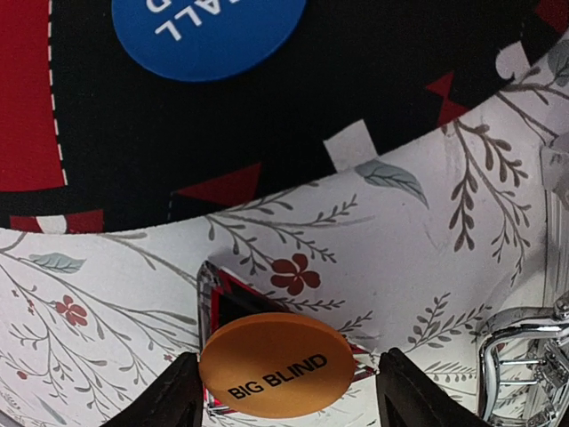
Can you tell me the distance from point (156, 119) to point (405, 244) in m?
0.077

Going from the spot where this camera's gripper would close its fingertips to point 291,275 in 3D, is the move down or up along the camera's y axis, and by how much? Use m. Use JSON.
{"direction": "up", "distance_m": 0.034}

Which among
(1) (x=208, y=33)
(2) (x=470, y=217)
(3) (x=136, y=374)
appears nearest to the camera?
(1) (x=208, y=33)

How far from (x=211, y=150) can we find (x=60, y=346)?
0.374ft

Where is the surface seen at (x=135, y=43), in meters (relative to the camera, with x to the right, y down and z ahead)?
(-0.037, -0.041, 0.060)

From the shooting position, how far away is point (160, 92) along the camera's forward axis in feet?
0.220

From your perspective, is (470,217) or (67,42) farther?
(470,217)

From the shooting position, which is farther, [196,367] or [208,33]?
[196,367]

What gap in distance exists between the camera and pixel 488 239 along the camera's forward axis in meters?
0.085

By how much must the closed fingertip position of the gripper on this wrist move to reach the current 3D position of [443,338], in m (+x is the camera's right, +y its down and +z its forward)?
(0.058, -0.004, 0.005)

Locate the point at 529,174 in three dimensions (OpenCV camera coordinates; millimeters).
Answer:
(80, -12, 77)

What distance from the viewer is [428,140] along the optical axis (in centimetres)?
7.4

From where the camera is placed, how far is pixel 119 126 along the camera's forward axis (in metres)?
0.069

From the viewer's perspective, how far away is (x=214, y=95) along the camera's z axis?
0.068 m

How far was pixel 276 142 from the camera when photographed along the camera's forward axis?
2.83 inches

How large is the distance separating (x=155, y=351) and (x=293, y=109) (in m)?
0.096

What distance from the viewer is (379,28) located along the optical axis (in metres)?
0.063

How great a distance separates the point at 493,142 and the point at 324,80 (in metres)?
0.054

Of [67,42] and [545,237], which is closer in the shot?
[67,42]

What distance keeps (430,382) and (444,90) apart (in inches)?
3.05

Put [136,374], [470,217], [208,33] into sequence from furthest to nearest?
[136,374]
[470,217]
[208,33]

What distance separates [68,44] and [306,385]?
0.406 ft

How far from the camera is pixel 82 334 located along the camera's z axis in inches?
3.78

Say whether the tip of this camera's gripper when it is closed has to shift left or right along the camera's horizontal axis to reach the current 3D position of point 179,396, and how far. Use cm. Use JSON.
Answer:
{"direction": "left", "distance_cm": 3.3}

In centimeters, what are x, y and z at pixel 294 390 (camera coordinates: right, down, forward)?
(0.3, 5.7, 8.5)

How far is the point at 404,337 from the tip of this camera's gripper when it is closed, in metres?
0.042

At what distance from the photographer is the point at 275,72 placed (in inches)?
2.61
